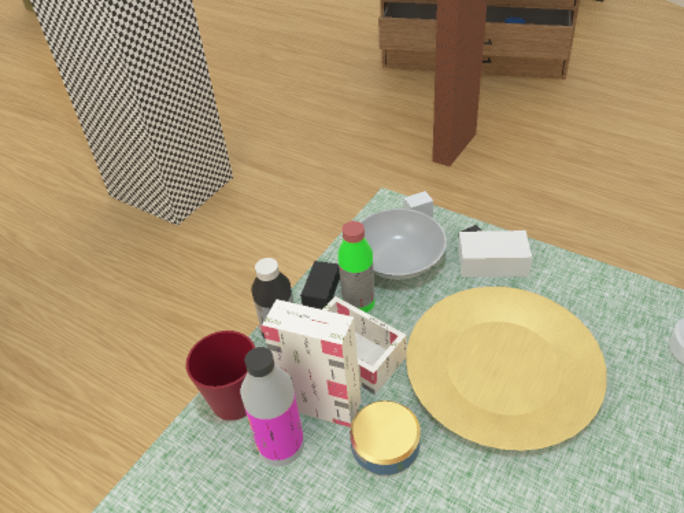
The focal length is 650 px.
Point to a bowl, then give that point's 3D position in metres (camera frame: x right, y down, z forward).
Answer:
[403,242], at (0.101, -0.024, 1.056)

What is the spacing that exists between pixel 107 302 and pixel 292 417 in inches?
52.67

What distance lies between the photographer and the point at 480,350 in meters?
0.90

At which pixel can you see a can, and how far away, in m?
[385,438], 0.779 m

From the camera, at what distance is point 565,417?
804 millimetres

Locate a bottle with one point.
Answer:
(357, 268)

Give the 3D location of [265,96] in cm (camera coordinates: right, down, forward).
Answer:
(-32.0, -66.8, 269.6)

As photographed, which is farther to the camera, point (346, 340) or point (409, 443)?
point (409, 443)

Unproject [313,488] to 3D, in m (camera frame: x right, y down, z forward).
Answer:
(-0.033, 0.274, 0.779)

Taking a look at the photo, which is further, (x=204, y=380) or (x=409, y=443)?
(x=204, y=380)

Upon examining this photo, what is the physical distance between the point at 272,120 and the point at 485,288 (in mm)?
1784

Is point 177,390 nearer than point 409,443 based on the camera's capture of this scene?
No

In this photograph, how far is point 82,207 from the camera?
88.72 inches

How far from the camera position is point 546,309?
3.032 feet

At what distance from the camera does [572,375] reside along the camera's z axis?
2.793ft

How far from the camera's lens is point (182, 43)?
1.88 meters

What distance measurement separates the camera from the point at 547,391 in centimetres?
84.2

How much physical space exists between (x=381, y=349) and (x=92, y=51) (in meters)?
1.33

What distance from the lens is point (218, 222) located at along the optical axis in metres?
2.15

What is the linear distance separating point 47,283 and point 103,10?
2.775ft

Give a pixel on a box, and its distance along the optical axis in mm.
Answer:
[317,360], 748 mm
